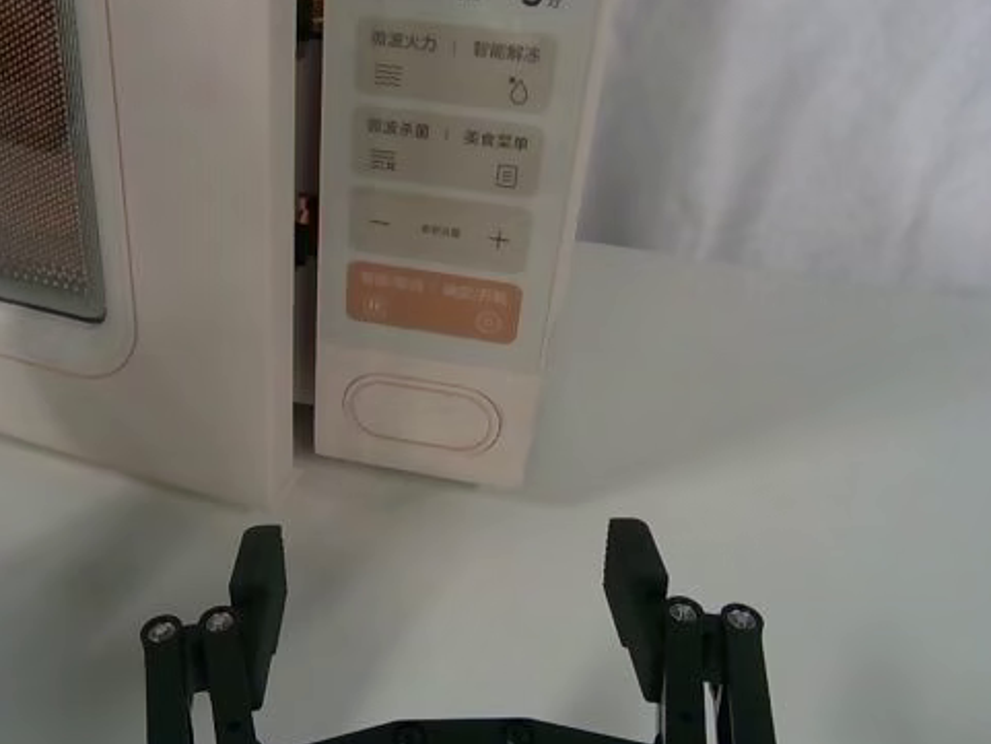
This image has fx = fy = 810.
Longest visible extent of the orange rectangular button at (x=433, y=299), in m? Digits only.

0.059

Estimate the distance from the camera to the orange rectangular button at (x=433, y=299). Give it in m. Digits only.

0.272

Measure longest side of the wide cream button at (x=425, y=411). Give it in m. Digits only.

0.057

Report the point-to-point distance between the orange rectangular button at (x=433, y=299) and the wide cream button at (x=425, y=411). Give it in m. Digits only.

0.046

